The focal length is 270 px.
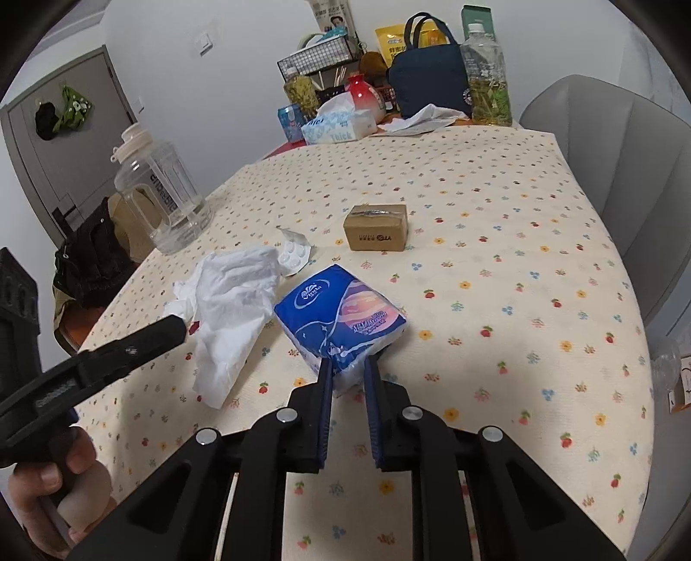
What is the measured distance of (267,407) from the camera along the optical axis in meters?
0.147

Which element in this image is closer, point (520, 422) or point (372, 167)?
point (520, 422)

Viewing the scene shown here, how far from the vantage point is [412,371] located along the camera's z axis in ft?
0.454

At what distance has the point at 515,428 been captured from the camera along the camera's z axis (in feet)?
0.322

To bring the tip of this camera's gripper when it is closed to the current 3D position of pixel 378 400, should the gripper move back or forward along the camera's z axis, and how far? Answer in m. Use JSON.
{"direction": "back", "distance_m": 0.042}

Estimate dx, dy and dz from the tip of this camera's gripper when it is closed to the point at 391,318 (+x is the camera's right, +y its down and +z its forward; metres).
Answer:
(0.022, -0.025, 0.003)

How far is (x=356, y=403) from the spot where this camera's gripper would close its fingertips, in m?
0.023

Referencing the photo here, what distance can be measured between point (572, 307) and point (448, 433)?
135 mm

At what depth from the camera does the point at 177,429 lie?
149 millimetres

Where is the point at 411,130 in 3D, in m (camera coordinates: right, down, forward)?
(0.130, -0.326, 0.435)

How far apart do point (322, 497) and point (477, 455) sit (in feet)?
0.275

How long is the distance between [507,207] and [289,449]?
0.255 meters

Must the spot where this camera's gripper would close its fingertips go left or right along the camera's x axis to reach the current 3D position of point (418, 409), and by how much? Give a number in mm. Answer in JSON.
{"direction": "right", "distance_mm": 23}

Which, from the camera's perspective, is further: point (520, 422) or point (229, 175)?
point (229, 175)

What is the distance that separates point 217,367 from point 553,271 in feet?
0.796

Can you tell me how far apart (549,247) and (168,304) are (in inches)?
14.70

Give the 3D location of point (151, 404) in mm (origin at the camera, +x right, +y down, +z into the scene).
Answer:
(-167, 94, 170)

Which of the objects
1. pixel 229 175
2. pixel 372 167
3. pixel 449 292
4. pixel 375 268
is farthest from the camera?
pixel 229 175

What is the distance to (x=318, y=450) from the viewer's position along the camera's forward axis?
6.8 cm

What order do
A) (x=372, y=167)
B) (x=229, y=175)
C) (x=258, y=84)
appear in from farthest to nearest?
(x=229, y=175)
(x=258, y=84)
(x=372, y=167)

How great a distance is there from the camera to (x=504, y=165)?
0.264m

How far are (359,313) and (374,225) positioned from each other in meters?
0.087

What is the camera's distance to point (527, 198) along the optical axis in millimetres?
209

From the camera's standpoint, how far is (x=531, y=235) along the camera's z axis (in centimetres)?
17.6

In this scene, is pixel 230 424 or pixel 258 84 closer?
pixel 230 424

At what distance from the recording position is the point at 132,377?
0.650 feet

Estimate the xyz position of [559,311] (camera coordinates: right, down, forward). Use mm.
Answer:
(136, 10, 128)
